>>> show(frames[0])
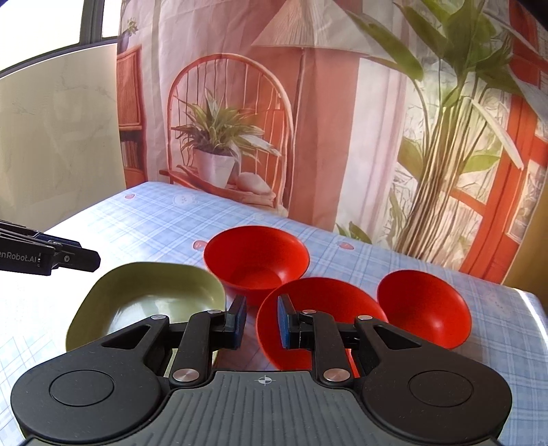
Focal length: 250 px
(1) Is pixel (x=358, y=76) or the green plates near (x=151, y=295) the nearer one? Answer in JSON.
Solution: {"result": "green plates near (x=151, y=295)"}
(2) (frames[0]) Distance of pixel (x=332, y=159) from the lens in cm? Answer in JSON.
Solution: {"result_cm": 47.3}
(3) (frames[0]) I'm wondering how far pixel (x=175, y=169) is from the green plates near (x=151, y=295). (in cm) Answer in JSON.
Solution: {"result_cm": 56.4}
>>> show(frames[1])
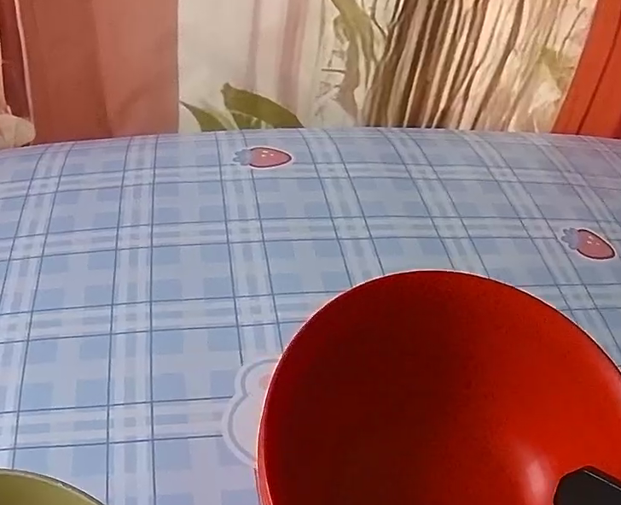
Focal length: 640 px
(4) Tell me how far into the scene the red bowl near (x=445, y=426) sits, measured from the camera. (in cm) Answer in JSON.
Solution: {"result_cm": 20.3}
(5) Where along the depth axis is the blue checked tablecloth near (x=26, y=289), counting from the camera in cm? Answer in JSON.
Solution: {"result_cm": 25.3}
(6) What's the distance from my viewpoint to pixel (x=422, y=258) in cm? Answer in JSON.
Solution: {"result_cm": 28.9}
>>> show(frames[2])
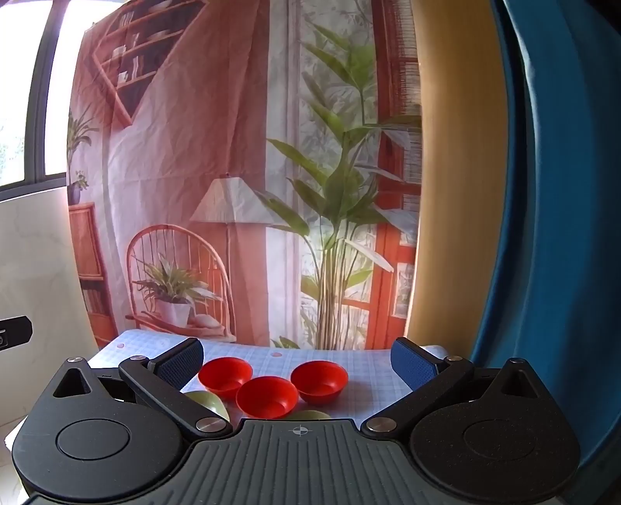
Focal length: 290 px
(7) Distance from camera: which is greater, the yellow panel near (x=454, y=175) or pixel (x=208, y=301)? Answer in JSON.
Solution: {"result": "pixel (x=208, y=301)"}
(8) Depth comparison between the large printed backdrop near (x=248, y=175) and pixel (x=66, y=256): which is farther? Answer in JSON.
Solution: {"result": "pixel (x=66, y=256)"}
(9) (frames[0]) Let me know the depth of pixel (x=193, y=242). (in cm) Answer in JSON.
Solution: {"result_cm": 38.7}
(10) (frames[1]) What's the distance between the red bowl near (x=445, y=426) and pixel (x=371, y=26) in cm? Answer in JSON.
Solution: {"result_cm": 29.2}
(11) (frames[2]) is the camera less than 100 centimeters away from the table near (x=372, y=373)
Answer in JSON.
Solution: {"result": true}
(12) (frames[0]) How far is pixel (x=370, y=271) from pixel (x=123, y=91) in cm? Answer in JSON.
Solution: {"result_cm": 95.4}
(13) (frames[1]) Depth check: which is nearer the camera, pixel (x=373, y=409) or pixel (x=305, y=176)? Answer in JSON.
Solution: {"result": "pixel (x=373, y=409)"}
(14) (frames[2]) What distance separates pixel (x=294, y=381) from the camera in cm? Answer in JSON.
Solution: {"result_cm": 57.1}
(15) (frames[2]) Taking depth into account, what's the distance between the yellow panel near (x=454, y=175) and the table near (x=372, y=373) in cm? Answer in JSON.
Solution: {"result_cm": 55.5}
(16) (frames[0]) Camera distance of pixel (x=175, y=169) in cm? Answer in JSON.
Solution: {"result_cm": 73.8}
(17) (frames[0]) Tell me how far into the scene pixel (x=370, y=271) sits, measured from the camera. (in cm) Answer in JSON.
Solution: {"result_cm": 34.8}
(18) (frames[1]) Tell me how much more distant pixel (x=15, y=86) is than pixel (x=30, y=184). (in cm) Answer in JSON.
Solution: {"result_cm": 10.1}
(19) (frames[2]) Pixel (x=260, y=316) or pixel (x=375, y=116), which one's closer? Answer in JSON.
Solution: {"result": "pixel (x=375, y=116)"}
